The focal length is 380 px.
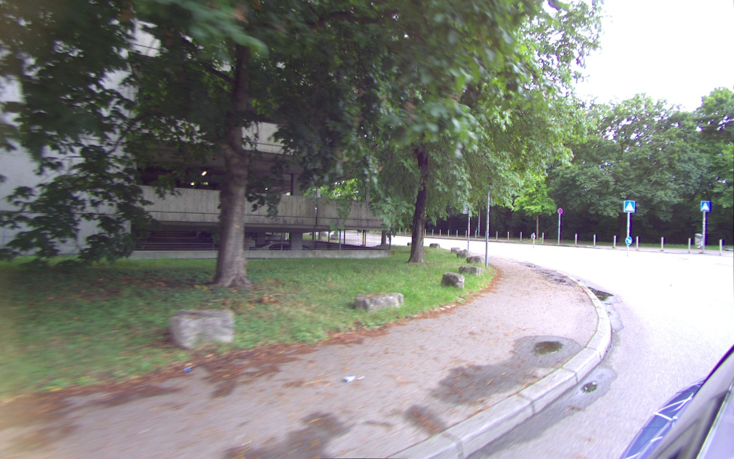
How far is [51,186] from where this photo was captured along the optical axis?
6704 mm

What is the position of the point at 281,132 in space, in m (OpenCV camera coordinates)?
(-1.24, -1.38, 5.87)

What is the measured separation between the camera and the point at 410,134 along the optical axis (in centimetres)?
330

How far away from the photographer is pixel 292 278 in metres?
7.97

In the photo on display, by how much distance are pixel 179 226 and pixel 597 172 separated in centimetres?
3128

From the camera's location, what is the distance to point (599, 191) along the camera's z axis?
3271 cm

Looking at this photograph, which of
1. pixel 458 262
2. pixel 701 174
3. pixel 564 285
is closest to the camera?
pixel 564 285

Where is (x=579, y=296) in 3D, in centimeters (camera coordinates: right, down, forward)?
(469, 147, 818)

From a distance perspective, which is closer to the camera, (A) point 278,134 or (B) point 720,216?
(A) point 278,134

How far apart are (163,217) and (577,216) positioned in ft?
140

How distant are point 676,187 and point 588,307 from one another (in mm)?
11059

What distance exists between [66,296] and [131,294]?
0.99 metres

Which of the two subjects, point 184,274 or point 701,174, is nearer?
point 184,274

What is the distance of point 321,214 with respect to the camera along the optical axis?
16759 millimetres

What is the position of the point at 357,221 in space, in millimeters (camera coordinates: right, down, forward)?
(-233, -180, 17579)

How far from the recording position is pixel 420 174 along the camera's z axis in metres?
12.0

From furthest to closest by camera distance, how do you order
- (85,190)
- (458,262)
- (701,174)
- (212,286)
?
(701,174)
(458,262)
(85,190)
(212,286)

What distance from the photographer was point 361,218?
17.7 meters

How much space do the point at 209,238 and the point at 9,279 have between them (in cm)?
4124

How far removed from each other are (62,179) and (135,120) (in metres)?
2.45

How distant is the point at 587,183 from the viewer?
31.4 metres

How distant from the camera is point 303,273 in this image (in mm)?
9049

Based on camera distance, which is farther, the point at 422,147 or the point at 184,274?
the point at 422,147
